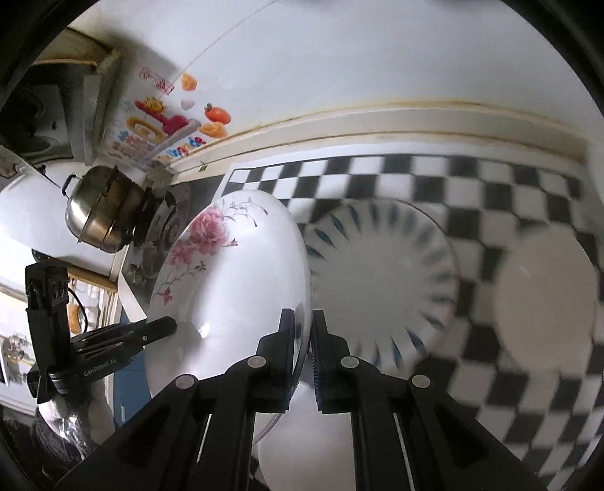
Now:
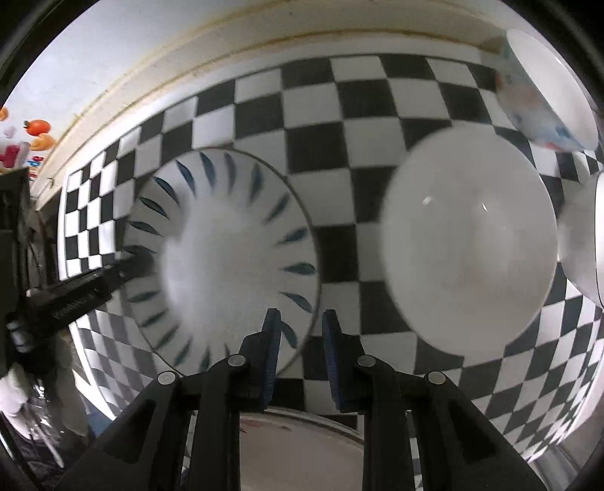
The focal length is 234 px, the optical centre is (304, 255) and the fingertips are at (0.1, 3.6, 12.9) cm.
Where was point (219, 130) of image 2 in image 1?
[398, 190]
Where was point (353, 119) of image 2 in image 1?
[492, 210]
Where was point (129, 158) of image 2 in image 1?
[310, 180]
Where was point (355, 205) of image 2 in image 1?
[482, 269]
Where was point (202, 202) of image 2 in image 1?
[380, 235]
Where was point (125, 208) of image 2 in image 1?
[301, 217]
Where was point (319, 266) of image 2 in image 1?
[457, 302]
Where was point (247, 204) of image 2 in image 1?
[415, 247]
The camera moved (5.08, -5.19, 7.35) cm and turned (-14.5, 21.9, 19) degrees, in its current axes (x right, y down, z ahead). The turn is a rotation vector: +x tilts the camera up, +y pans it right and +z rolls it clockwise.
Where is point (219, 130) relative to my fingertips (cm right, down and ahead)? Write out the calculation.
Same point in image 1: (398, 190)
Lens distortion: too large to triangulate
Depth ≈ 17.3 cm
Right of the camera ≈ -7.4 cm
Down from the camera ≈ -10.9 cm
Offset = (right, down, depth) - fingertips = (-7.4, -10.9, 17.3) - (0.1, 3.6, 12.9) = (-7.5, -14.5, 4.4) cm
Would closing now pinch that exact spot? no
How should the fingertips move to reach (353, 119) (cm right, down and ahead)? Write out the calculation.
Same point in image 1: (492, 210)
Lens distortion: too large to triangulate
Depth ≈ 15.1 cm
Right of the camera ≈ 3.7 cm
Down from the camera ≈ -10.2 cm
Offset = (right, down, depth) - fingertips = (3.7, -10.2, 15.1) - (0.1, 3.6, 12.9) = (3.6, -13.8, 2.2) cm
Would closing now pinch that exact spot? no
